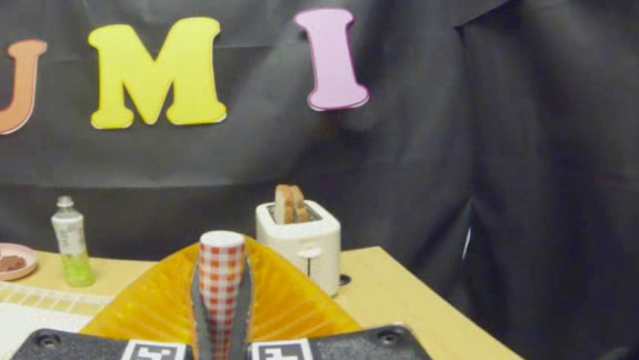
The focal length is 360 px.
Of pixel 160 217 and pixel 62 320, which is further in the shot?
pixel 160 217

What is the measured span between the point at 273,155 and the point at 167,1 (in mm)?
531

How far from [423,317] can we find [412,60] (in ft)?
2.538

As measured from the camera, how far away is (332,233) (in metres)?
0.571

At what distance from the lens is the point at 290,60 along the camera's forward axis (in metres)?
0.857

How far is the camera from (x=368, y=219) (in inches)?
38.85

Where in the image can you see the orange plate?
(280, 306)

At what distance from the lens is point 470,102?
1.000 metres

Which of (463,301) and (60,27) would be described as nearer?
(60,27)

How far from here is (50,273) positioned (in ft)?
1.927

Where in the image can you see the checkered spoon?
(221, 250)

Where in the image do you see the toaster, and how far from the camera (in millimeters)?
(300, 241), 559 millimeters

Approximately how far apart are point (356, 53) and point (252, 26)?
0.944 feet

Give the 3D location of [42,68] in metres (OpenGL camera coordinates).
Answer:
(-0.697, 0.300, -0.667)

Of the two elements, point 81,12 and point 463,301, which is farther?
point 463,301

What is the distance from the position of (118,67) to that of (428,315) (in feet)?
2.966

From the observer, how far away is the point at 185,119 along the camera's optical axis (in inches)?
31.89

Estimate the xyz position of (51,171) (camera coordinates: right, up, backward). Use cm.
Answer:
(-66.6, -1.1, -72.8)

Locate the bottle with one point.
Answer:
(71, 241)

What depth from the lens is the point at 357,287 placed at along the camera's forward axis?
0.648 m

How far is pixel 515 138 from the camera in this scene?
82.3cm
